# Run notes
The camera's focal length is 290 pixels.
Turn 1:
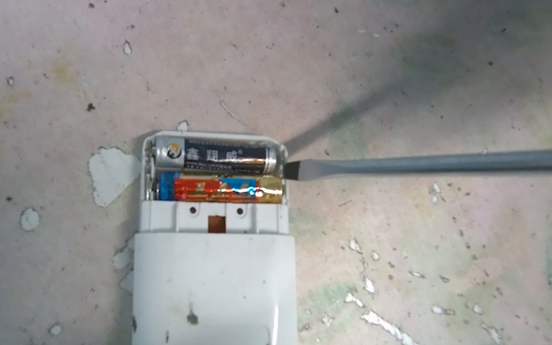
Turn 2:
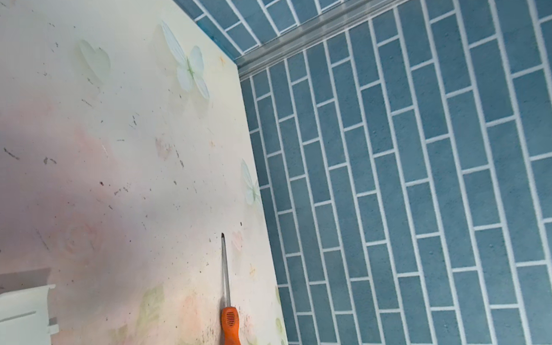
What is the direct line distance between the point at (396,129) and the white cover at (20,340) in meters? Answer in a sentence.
The point at (396,129) and the white cover at (20,340) sit about 0.628 metres from each other.
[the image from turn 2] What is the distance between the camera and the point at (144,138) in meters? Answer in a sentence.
The point at (144,138) appears at a camera distance of 0.292 metres.
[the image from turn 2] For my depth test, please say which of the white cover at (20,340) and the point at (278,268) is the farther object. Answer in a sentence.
Depth comparison of the white cover at (20,340) and the point at (278,268): the farther is the point at (278,268).
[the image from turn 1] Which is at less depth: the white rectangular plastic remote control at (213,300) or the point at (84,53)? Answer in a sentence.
The white rectangular plastic remote control at (213,300) and the point at (84,53) differ in depth, and the closer of them is the white rectangular plastic remote control at (213,300).
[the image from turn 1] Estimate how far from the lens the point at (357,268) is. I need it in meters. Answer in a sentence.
Measured from the camera, the point at (357,268) is 0.123 metres away.
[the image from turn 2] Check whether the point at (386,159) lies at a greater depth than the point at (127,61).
yes
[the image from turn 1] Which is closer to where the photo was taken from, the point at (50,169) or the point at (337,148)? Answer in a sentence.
In the depth comparison of the point at (50,169) and the point at (337,148), the closer one is the point at (50,169).
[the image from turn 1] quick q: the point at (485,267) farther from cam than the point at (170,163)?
yes
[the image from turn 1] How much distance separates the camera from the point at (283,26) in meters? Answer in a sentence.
Along the camera's viewing axis, the point at (283,26) is 0.140 metres out.
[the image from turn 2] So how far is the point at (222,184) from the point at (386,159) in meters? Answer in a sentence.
A straight line from the point at (222,184) to the point at (386,159) would be 0.336 metres long.
